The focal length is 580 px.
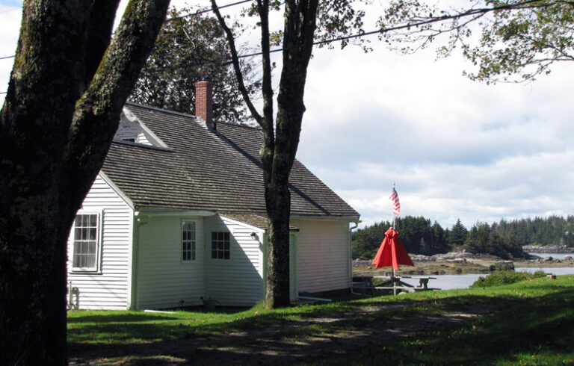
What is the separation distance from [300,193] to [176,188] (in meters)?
6.65

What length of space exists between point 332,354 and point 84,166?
4.18 m

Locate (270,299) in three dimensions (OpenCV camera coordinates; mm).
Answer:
(-389, 2813, 13938)

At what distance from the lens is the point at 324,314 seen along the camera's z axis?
12141 millimetres

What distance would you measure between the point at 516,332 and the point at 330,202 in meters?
16.2

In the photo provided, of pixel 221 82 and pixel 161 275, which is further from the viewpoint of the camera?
pixel 221 82

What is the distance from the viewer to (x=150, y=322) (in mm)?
13227

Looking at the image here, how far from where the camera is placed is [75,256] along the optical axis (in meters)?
17.8

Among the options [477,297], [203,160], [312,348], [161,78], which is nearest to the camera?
[312,348]

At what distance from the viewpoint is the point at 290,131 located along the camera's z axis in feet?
45.4

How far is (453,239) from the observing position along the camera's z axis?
2515 inches

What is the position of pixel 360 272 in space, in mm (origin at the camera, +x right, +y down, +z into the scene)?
(4938, 5990, 38625)

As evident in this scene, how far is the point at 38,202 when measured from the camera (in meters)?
6.06

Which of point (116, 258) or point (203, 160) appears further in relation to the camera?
point (203, 160)

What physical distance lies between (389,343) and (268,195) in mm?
5946

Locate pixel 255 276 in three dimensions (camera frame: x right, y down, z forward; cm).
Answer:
(-103, 303, 1861)

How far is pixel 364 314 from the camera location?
11984 millimetres

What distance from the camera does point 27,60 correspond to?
6.10 metres

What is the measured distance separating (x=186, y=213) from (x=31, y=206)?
12.5 meters

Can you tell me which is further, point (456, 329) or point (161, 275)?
point (161, 275)

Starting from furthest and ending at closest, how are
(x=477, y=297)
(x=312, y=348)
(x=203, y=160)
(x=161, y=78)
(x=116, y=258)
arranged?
1. (x=161, y=78)
2. (x=203, y=160)
3. (x=116, y=258)
4. (x=477, y=297)
5. (x=312, y=348)

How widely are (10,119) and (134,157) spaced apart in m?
13.8

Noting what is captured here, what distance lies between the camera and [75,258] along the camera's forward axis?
1783cm
